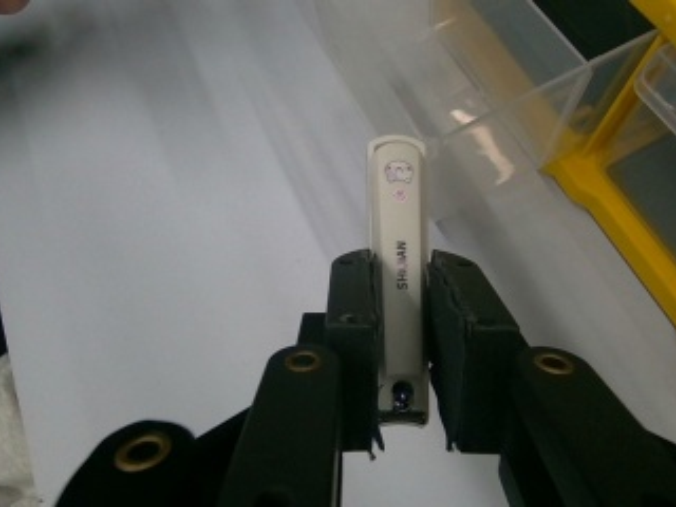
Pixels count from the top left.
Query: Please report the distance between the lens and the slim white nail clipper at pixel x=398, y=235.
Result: About 3.5 inches
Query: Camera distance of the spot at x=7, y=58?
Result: About 13.7 inches
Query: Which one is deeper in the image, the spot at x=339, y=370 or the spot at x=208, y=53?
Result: The spot at x=208, y=53
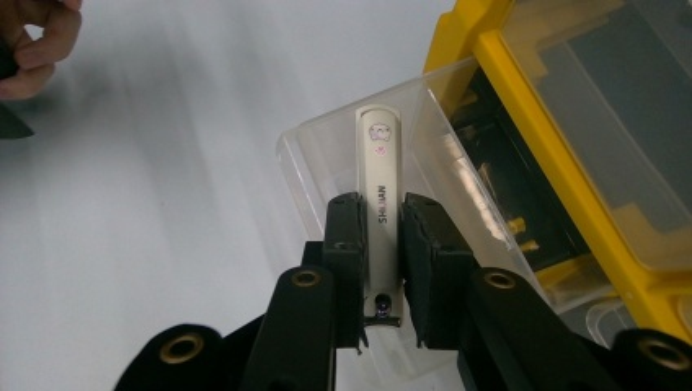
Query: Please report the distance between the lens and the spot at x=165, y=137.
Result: About 11.0 inches
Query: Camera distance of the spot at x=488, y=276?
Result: About 2.7 inches
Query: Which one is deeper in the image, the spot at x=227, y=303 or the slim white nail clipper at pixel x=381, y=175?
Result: The spot at x=227, y=303
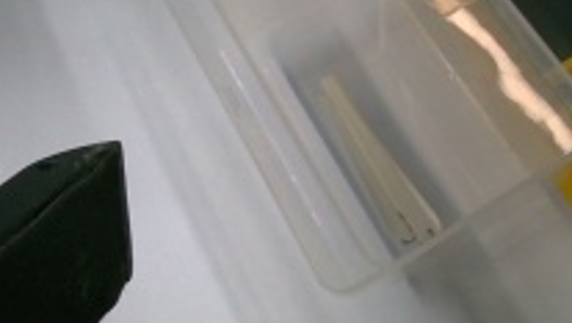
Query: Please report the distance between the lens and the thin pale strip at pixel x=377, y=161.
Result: About 9.8 inches
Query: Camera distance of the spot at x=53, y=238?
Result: About 2.7 inches
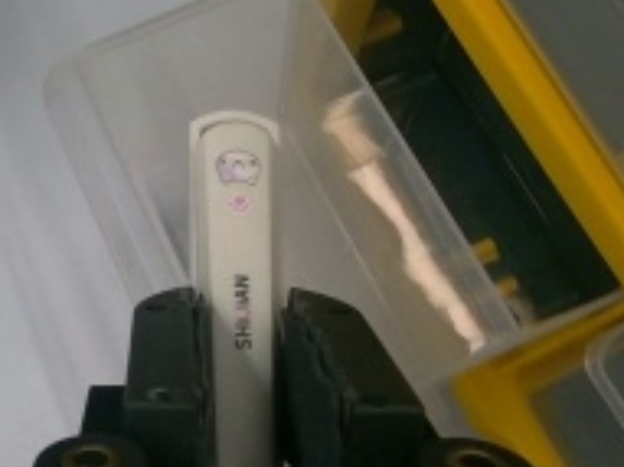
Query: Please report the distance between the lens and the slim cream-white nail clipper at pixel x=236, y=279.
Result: About 3.5 inches
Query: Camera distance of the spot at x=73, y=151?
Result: About 7.2 inches
